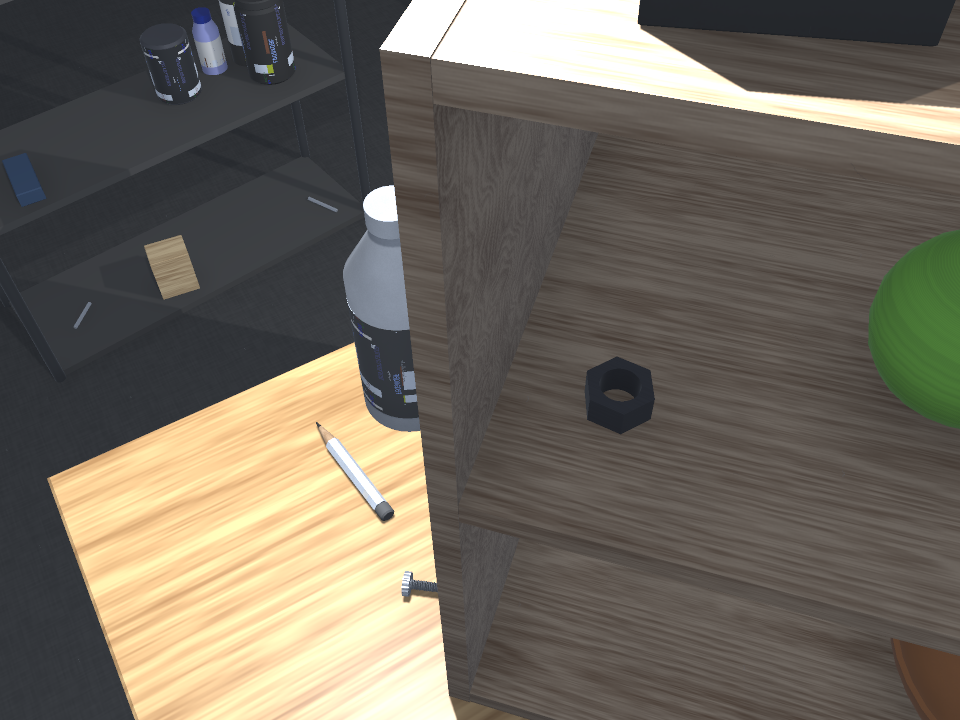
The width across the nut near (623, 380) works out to 2.7 cm.
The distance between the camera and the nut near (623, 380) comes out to 38.7 cm.
